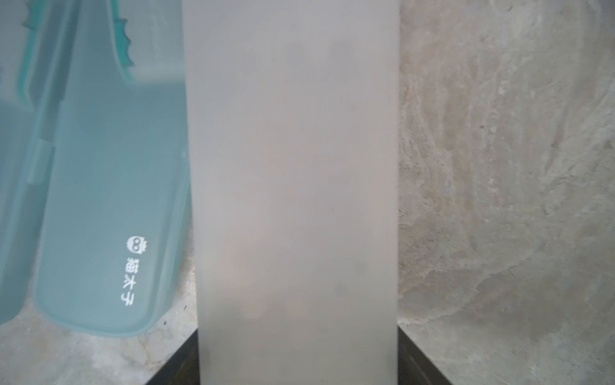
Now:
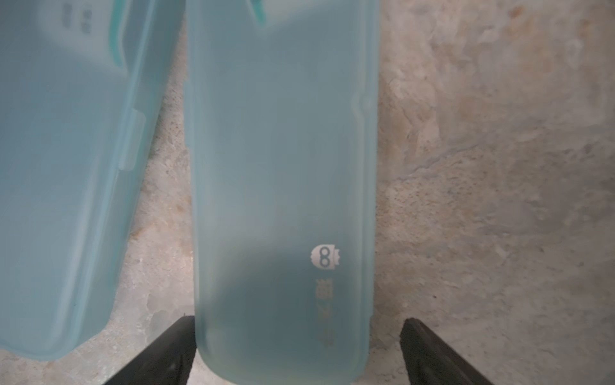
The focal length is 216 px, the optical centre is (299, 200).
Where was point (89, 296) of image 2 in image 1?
[0, 285]
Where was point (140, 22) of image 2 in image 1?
[44, 75]
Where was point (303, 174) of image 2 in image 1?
[176, 185]
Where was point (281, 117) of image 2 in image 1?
[158, 146]
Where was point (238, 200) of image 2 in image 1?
[126, 204]
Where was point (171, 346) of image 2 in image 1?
on the gripper
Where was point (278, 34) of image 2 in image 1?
[154, 89]
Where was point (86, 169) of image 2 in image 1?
out of view
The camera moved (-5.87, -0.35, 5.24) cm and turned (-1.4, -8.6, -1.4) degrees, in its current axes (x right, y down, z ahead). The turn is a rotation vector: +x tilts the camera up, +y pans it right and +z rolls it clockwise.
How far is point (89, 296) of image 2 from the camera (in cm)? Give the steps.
Same point in image 1: (0, 285)
Lens distortion: small, but non-square pixels can throw off triangulation
Depth by eye ≈ 10.6 cm
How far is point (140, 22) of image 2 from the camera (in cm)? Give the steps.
Same point in image 1: (44, 75)
Lens distortion: small, but non-square pixels can throw off triangulation
Depth by eye ≈ 9.4 cm
